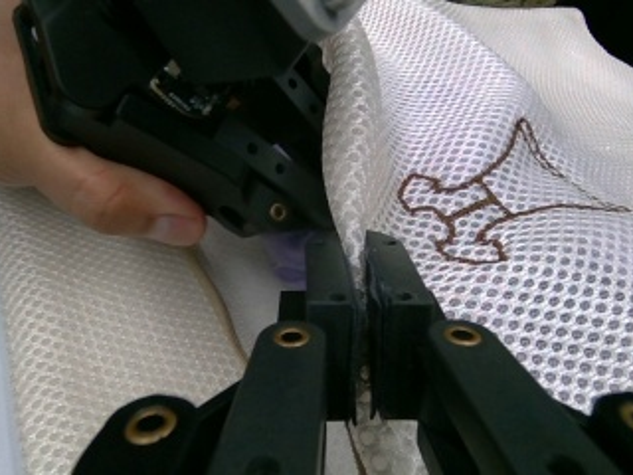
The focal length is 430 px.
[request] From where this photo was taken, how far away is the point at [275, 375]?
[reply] 60 millimetres, roughly.
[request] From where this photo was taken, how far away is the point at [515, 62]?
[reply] 332 millimetres, roughly.
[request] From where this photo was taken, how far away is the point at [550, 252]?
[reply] 119 millimetres, roughly.
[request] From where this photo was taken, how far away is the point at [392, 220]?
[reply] 149 millimetres, roughly.
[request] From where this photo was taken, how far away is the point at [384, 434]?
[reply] 87 millimetres, roughly.
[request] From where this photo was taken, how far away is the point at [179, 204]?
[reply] 123 millimetres, roughly.
